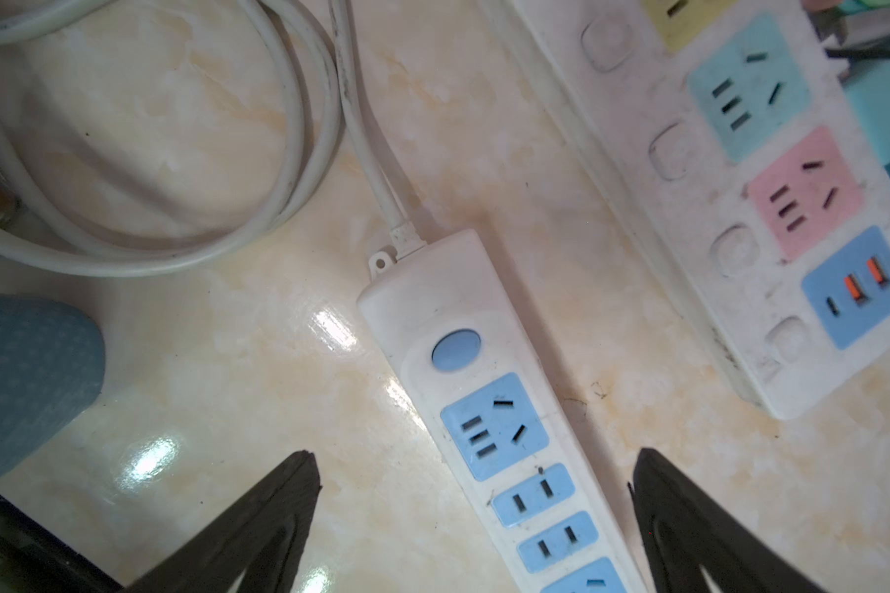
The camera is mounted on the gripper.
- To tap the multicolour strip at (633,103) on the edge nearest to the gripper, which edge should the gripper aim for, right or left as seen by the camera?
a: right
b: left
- b
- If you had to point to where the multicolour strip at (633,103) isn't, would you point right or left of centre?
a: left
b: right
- a
